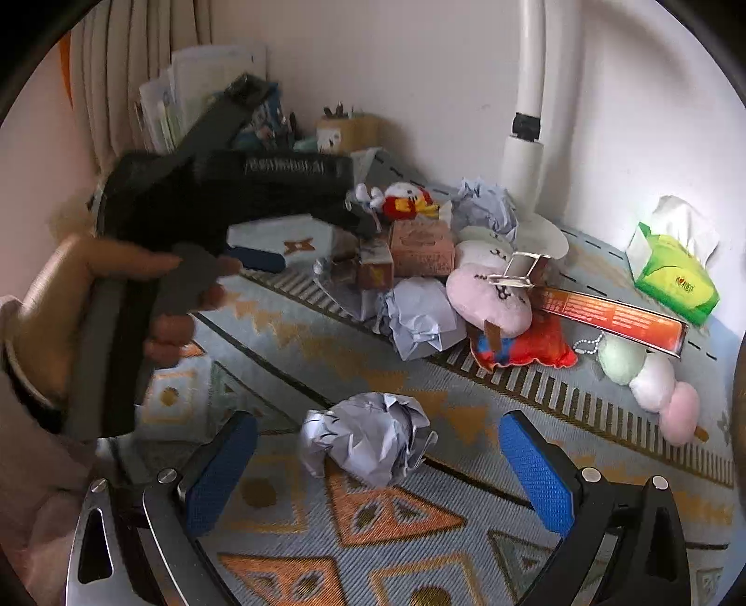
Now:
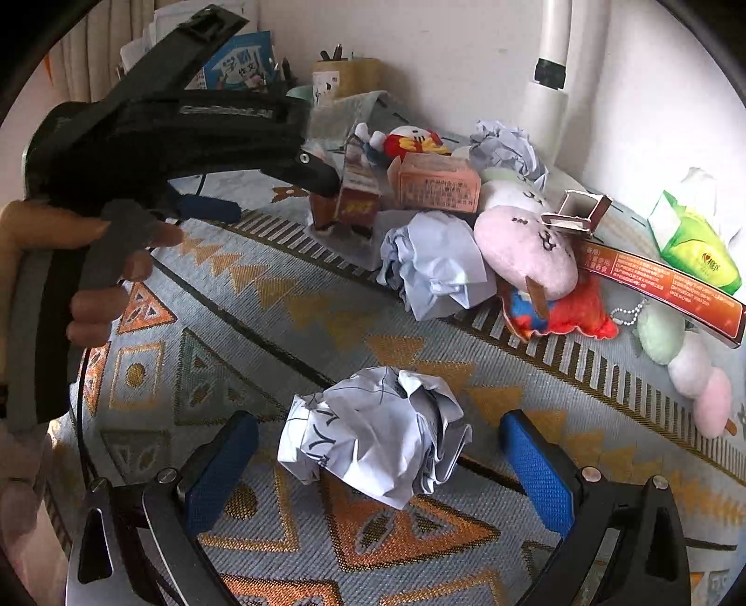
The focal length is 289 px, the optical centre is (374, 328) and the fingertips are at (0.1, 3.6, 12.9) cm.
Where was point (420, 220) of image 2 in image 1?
[403, 285]
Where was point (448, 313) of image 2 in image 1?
[427, 354]
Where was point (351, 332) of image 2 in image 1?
[351, 367]
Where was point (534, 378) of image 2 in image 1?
[497, 401]
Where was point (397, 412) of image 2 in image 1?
[380, 420]
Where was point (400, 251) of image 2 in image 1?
[389, 309]
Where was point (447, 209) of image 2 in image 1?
[427, 274]
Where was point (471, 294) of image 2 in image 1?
[444, 340]
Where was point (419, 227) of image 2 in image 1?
[402, 291]
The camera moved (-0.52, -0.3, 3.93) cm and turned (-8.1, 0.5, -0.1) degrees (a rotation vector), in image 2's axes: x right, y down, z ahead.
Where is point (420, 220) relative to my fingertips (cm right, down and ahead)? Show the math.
In image 1: (403, 285)
Lens distortion: small
Corrected for the turn = (403, 285) rotated by (8.1, -0.5, 0.1) degrees = (401, 242)
Disparity in y = 242 - 220 = 22 px
Pixels from centre = 242 - 328 = -86 px
Depth = (focal length · move down - pixels from centre · move ahead) / disparity = (289 · (-0.3) - (-86) · 3.93) / 22 = (-86.7 - (-337.98)) / 22 = 251.28 / 22 = 11.4 cm
Right of the camera ≈ 1.9 cm
Down from the camera ≈ -4.5 cm
From the fingertips = (right, down, depth) - fingertips = (1.9, -4.5, 11.4) - (0.1, 3.6, 12.9) = (1.8, -8.1, -1.5) cm
If I closed now, would that point be between the fingertips? no
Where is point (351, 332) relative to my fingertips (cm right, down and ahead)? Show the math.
In image 1: (351, 367)
Lens distortion: small
Corrected for the turn = (351, 367) rotated by (8.1, -0.5, 0.1) degrees = (349, 326)
Disparity in y = 326 - 332 = -6 px, too small to triangulate
Estimated depth ≈ 13.9 cm
Right of the camera = (x - centre x) · depth / focal length = (351 - 374) · 13.9 / 289 = -1.1 cm
Down from the camera = (y - centre y) · depth / focal length = (332 - 328) · 13.9 / 289 = 0.2 cm
From the fingertips = (right, down, depth) - fingertips = (-1.1, 0.2, 13.9) - (0.1, 3.6, 12.9) = (-1.2, -3.4, 1.0) cm
If I closed now, would that point be between the fingertips? no
